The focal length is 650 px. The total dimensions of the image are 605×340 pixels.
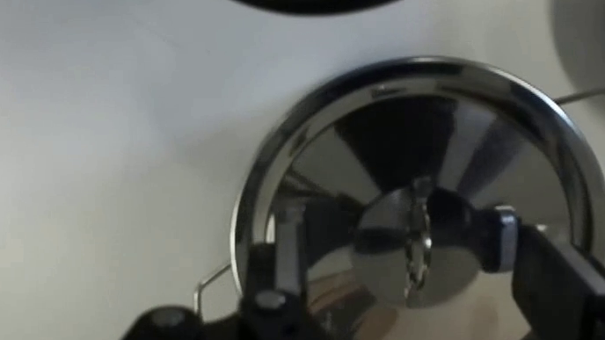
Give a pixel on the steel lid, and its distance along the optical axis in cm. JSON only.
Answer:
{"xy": [446, 335], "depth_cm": 18.7}

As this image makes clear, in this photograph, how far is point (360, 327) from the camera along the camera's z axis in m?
0.186

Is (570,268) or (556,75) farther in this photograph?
(556,75)

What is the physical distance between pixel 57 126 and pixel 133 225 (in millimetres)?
45

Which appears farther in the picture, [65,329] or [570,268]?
[65,329]

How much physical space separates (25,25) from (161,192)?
0.247 feet

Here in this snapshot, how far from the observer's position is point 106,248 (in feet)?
0.797

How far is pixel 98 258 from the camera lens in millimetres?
244

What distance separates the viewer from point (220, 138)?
0.767 ft

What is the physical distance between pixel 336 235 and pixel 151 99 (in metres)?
0.092

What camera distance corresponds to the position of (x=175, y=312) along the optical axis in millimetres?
117

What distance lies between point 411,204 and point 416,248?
1.3cm

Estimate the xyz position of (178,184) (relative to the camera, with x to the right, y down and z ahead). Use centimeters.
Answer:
(-4.6, 0.5, 23.7)

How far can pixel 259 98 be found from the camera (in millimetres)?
231

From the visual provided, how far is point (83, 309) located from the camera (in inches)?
9.78

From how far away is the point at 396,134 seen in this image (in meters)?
0.179

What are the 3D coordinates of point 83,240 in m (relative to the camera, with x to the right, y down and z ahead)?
(-0.083, 0.027, 0.243)
